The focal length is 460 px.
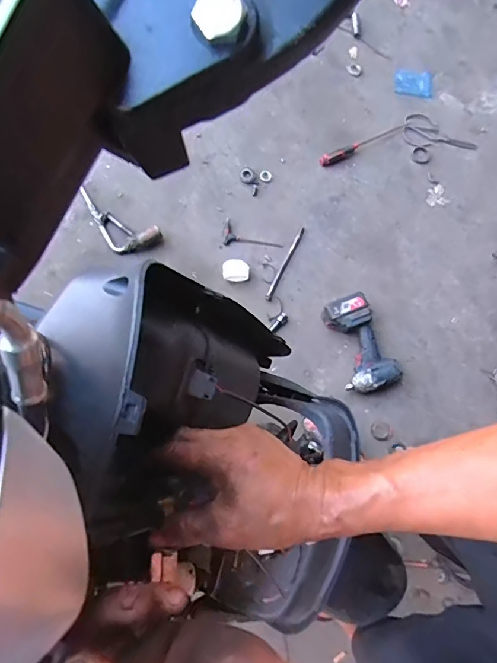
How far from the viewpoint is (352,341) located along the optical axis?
1.209 metres

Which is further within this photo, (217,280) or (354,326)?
(217,280)

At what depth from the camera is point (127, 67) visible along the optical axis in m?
0.096

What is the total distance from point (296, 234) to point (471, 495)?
3.501 feet

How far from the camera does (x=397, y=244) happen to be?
1.289 metres

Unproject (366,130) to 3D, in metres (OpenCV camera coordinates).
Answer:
(0.352, -0.600, 1.367)

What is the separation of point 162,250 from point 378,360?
638mm

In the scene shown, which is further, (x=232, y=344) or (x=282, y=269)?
(x=282, y=269)

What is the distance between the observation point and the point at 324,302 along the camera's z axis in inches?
48.63

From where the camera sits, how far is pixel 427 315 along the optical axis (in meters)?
1.231

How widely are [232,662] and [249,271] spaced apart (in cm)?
104.7

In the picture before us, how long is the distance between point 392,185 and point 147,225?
0.706 m

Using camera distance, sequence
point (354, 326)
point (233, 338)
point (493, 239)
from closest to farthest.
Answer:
point (233, 338), point (354, 326), point (493, 239)

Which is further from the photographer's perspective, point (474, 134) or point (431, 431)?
point (474, 134)

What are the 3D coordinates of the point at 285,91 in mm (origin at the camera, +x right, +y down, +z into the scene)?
(113, -728, 1389)

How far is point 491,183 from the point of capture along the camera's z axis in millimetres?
1322

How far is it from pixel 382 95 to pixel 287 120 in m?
0.311

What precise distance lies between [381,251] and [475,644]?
969 millimetres

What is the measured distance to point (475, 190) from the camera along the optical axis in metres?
1.311

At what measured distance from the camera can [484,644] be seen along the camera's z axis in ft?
1.646

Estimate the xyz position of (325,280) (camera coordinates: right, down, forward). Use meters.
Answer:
(0.211, -0.140, 1.245)

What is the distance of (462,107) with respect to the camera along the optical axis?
1.415 meters

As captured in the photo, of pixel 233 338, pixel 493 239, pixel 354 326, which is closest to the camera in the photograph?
pixel 233 338
